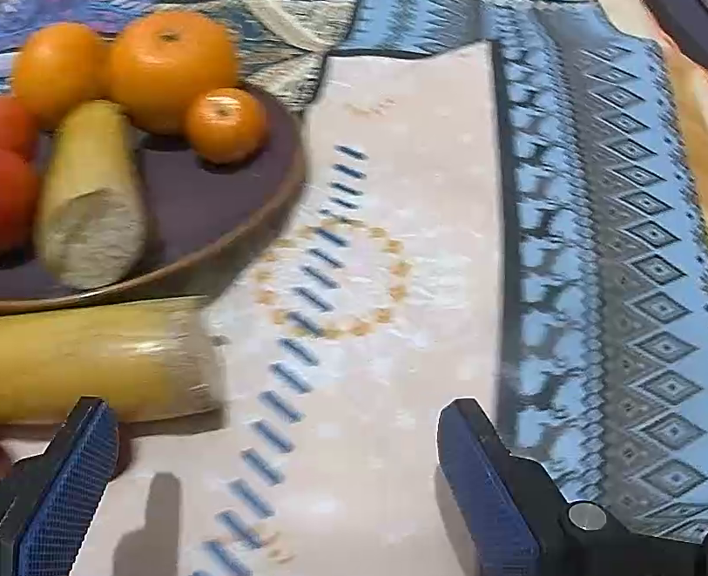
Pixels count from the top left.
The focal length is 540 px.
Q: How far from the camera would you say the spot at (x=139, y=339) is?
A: It's roughly 13.9 centimetres from the lens.
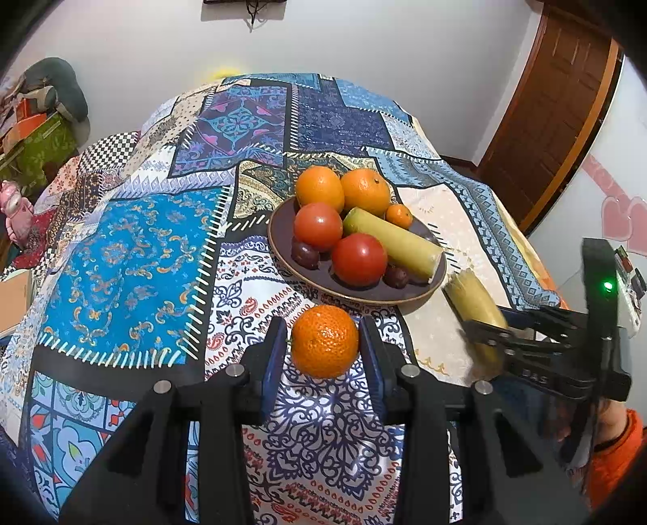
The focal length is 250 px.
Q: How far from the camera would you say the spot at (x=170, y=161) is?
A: It's roughly 33.4 centimetres from the lens.
